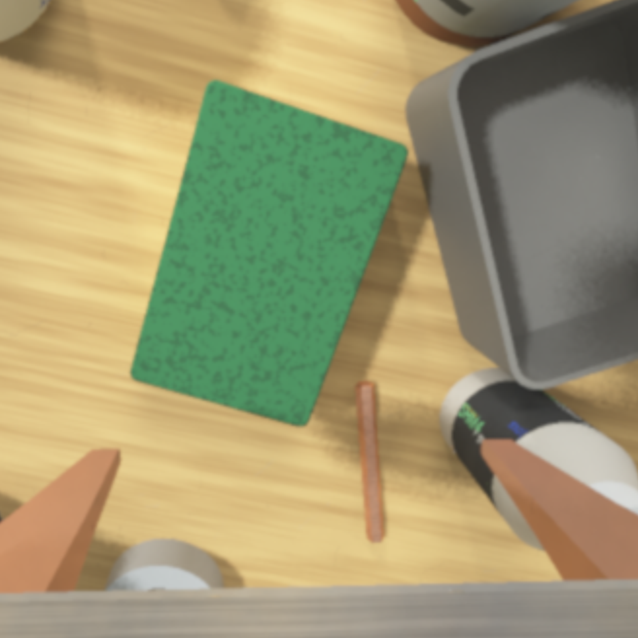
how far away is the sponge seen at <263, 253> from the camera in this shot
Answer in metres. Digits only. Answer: 0.182
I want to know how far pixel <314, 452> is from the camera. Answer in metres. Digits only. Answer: 0.248
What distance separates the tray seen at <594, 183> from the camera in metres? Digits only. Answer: 0.230
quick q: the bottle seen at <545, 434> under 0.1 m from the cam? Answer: No
